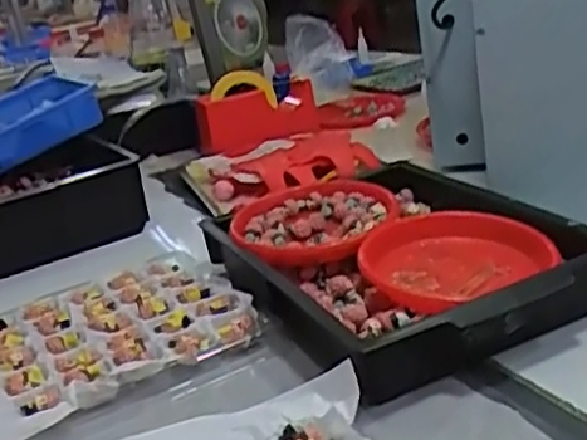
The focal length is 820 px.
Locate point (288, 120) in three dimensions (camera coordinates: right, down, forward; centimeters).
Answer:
(-0.9, -18.7, 153.0)

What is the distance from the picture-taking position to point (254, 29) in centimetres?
256.1

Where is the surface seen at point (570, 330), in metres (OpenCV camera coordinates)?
(0.238, 0.095, 0.697)

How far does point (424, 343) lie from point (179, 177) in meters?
0.817

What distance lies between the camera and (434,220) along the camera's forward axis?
0.842 m

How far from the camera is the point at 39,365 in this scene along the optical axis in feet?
2.429

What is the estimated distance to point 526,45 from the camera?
0.904m

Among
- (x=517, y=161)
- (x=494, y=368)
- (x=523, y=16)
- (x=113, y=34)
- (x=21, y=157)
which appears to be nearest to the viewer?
(x=494, y=368)

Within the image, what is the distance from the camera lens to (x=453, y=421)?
2.003 ft

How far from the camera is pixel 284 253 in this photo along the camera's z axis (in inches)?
32.66

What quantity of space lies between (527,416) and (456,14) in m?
0.634

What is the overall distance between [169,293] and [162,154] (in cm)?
78.2

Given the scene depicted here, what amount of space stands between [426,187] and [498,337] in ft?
1.147

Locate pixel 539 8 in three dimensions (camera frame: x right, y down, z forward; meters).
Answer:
(0.264, -0.227, 0.870)

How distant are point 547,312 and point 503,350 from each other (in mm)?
50

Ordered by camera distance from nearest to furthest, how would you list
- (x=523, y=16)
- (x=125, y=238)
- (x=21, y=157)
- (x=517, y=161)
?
1. (x=523, y=16)
2. (x=517, y=161)
3. (x=125, y=238)
4. (x=21, y=157)

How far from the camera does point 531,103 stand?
956mm

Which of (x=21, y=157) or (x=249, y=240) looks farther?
(x=21, y=157)

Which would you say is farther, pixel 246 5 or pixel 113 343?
pixel 246 5

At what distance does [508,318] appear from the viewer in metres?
0.673

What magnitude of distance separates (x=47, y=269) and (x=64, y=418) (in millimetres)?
426

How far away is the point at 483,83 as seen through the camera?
921 mm

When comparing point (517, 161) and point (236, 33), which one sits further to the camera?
point (236, 33)
